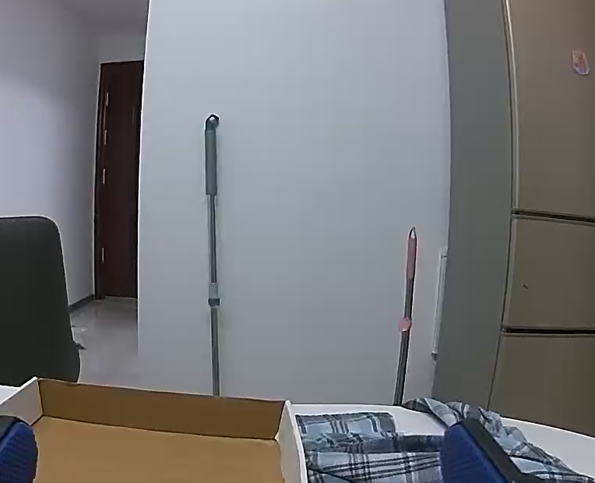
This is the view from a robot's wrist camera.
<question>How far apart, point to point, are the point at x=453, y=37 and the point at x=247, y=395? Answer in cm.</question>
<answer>My estimate is 129.0 cm.</answer>
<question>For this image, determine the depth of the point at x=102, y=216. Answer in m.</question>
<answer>Depth: 4.006 m.</answer>
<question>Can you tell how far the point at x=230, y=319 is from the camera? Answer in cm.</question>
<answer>144.3 cm or so.</answer>
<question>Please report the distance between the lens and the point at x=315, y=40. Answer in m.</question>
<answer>Close to 1.390 m.</answer>
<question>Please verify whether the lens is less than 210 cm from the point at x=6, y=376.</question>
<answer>yes</answer>
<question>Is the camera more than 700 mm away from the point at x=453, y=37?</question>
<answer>yes</answer>
